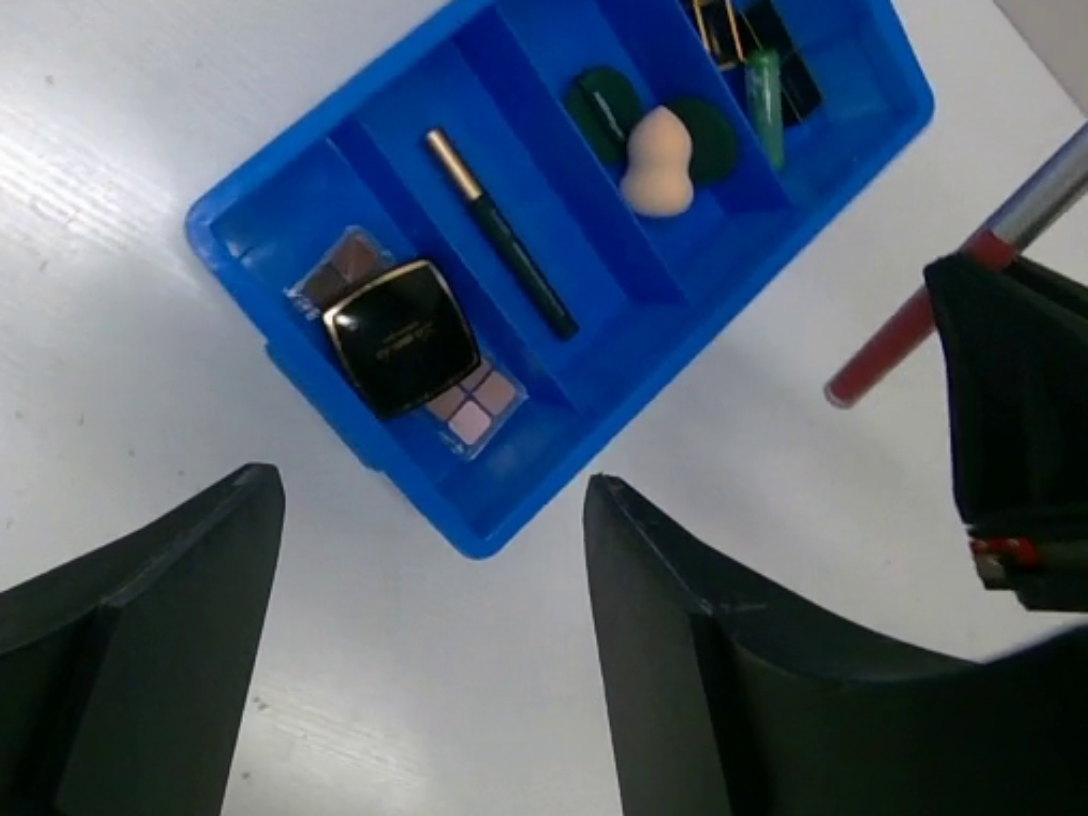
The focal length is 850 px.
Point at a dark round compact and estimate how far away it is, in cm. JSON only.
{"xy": [599, 102], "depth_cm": 44.4}
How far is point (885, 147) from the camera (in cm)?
43.8
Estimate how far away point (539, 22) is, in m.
0.440
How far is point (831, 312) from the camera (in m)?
0.544
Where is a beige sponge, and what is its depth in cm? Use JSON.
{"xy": [659, 166], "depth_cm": 43.9}
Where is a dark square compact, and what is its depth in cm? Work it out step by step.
Location: (398, 331)
Endpoints: (370, 277), (433, 397)
Span in the image = √((433 − 370)² + (397 − 277)²) = 136 px
Physical span ≈ 6.5 cm
Distance from the camera = focal length × physical span / span in the image = 850 × 6.5 / 136 = 40.6 cm
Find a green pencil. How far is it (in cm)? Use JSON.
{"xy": [765, 102], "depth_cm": 46.9}
